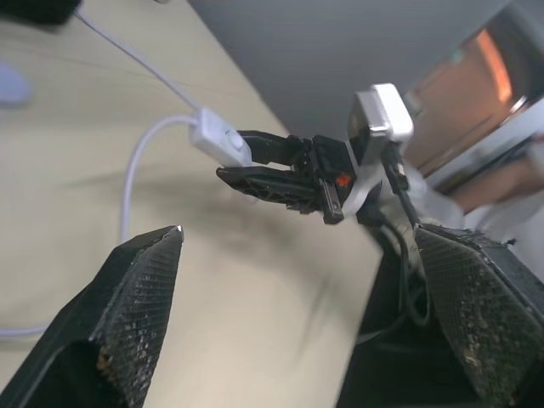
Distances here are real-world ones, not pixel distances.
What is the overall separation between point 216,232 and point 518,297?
10.64 inches

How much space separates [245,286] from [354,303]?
0.174 m

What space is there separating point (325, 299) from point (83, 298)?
33.5 cm

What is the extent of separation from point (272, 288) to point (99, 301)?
269 mm

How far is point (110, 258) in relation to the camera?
7.4cm

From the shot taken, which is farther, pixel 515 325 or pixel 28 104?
pixel 28 104

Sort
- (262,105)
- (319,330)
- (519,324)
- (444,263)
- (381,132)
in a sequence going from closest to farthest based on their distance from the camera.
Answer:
(519,324), (444,263), (381,132), (319,330), (262,105)

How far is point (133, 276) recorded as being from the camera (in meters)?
0.069

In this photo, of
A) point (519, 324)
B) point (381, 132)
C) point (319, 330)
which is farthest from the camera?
point (319, 330)

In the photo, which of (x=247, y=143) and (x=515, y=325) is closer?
(x=515, y=325)

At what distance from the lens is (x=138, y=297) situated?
7.0cm

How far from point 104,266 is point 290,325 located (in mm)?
261

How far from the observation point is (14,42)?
27.9 centimetres

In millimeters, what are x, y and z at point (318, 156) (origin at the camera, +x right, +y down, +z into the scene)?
(37, -39, 272)

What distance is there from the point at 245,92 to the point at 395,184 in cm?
47.1

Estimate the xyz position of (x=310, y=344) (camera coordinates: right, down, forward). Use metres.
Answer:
(0.036, 0.130, 0.312)

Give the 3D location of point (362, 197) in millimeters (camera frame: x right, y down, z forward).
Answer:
(76, -6, 280)

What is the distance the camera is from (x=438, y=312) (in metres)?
0.089

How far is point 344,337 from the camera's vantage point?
0.355 m

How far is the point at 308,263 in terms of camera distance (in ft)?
1.289

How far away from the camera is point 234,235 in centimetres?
32.9

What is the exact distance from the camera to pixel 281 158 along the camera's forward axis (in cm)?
29.0

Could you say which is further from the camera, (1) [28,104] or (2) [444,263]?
(1) [28,104]
